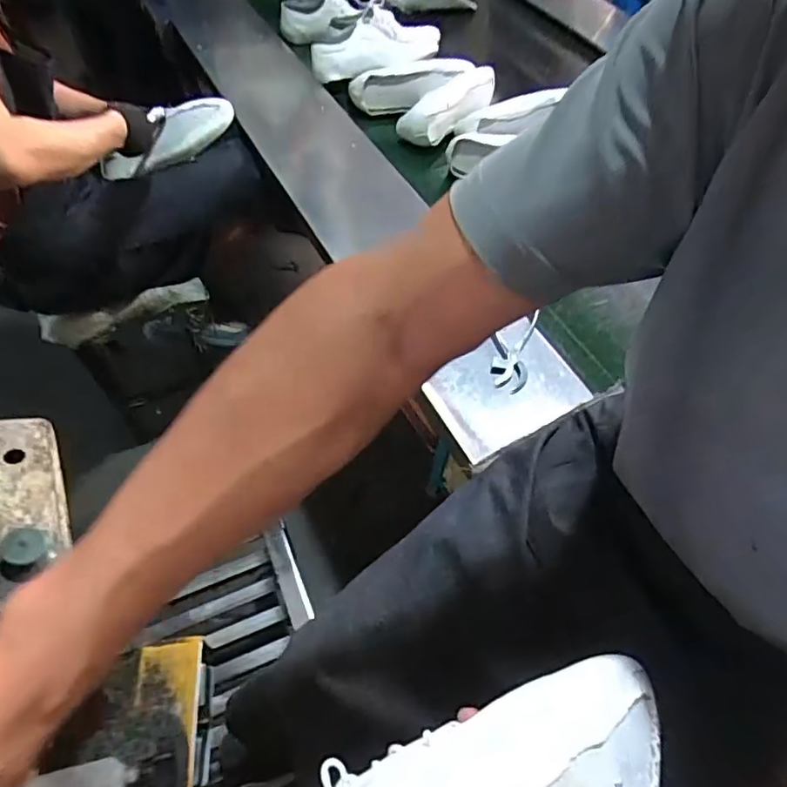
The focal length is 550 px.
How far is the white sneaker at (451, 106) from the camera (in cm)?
128.5
